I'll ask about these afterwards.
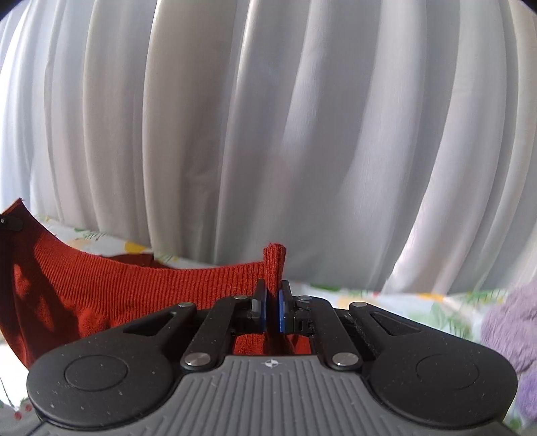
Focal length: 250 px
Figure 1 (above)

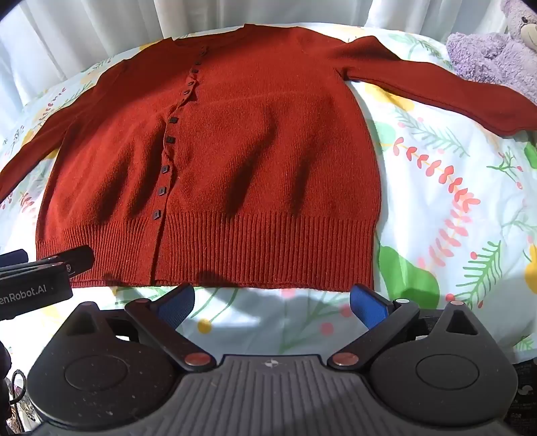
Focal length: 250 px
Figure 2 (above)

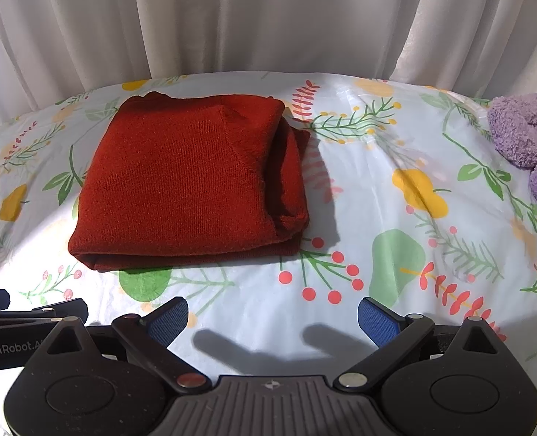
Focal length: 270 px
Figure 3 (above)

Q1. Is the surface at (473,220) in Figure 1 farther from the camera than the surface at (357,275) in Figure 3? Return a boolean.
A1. True

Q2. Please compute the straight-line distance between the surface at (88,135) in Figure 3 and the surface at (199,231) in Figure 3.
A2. About 32.4 cm

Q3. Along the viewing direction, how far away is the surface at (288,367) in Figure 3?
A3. About 18.9 cm

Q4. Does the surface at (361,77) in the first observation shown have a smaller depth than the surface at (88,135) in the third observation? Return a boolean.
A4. True

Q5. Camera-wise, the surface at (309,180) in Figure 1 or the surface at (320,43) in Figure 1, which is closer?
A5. The surface at (320,43) in Figure 1

